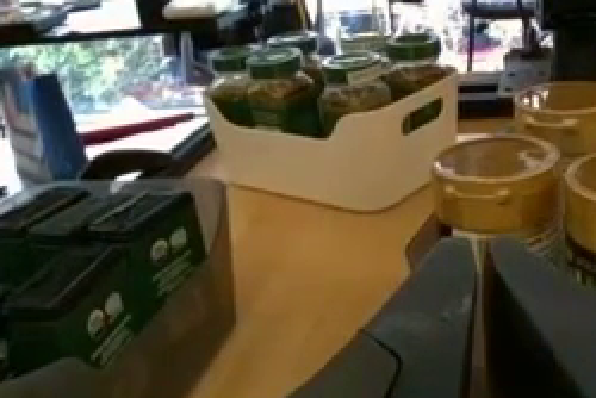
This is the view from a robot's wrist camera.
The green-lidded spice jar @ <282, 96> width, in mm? 53mm
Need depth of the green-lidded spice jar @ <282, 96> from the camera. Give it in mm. 592mm
